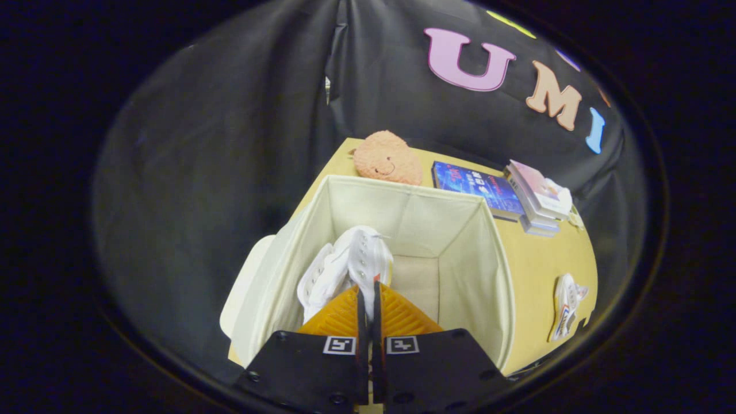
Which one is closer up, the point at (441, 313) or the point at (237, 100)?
The point at (441, 313)
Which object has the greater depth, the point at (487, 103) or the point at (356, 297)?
The point at (487, 103)
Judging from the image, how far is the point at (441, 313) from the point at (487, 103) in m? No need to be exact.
0.78 m
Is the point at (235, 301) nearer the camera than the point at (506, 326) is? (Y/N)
N
